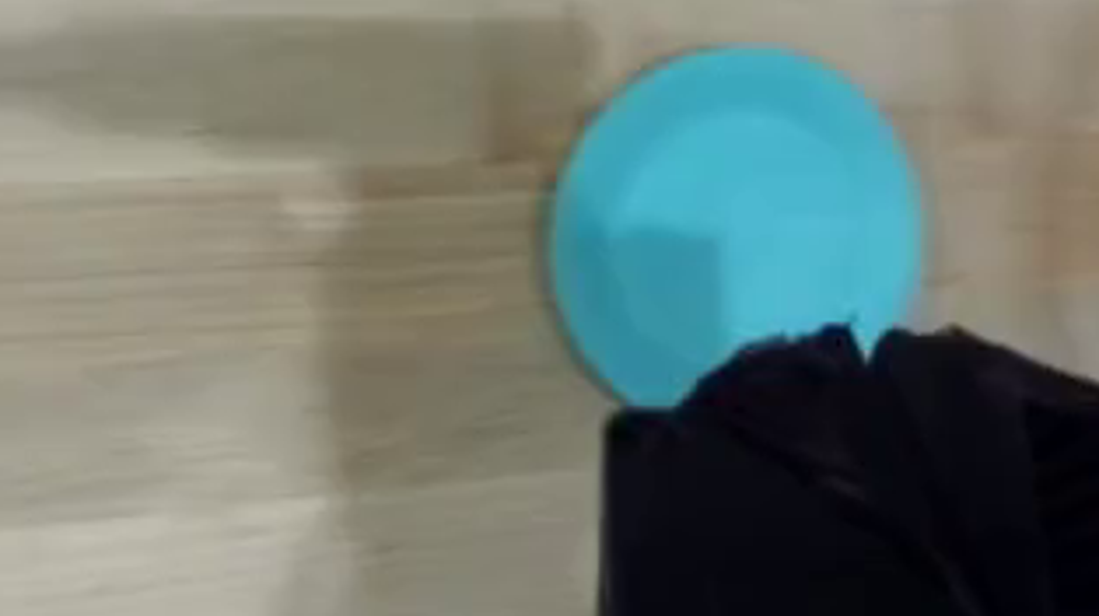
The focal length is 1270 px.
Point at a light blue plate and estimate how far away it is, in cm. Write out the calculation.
Pixel: (736, 236)
Edge pixels: (550, 269), (908, 161)
Apparent size = √((908 - 550)² + (269 - 161)²) = 374 px
True size ≈ 11.5 cm
Distance from the camera = focal length × true size / apparent size = 1270 × 11.5 / 374 = 39.1 cm
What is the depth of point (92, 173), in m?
0.339
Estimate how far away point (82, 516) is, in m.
0.343
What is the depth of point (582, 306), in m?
0.369
